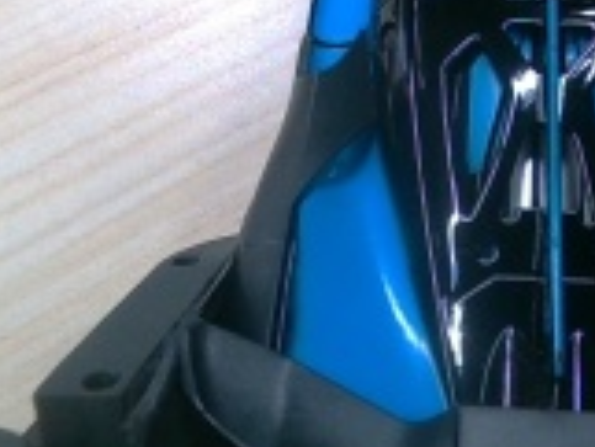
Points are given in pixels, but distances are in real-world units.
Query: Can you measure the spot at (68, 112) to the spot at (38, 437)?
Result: ~8.3 cm
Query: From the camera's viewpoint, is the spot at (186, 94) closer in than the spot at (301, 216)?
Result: nope
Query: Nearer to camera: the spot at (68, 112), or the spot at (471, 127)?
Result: the spot at (471, 127)
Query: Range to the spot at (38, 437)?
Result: ~6.6 cm
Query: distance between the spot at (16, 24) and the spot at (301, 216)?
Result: ~9.4 cm
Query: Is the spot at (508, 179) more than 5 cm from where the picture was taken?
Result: yep
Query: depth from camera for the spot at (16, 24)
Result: ~15.2 cm
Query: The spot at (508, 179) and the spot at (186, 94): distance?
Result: ~7.4 cm
